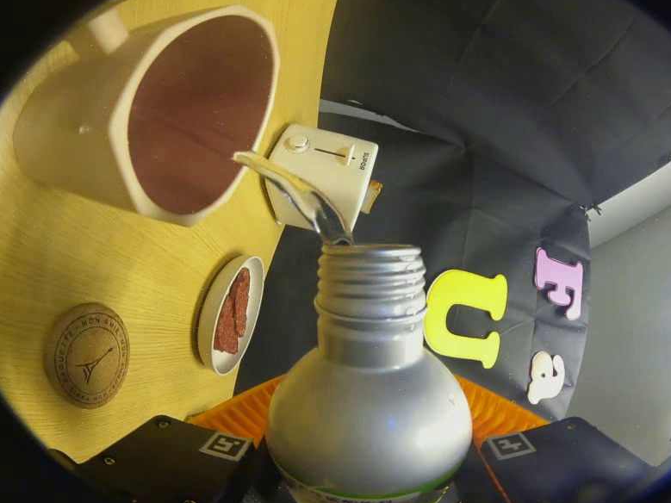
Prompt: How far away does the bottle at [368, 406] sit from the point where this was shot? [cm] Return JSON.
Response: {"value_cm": 6.5}

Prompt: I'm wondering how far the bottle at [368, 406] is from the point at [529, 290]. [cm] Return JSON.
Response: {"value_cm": 102.9}

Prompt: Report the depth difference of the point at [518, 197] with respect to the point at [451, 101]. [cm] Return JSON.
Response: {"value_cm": 15.3}

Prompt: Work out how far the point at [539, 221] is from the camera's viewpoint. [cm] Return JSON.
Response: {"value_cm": 94.7}

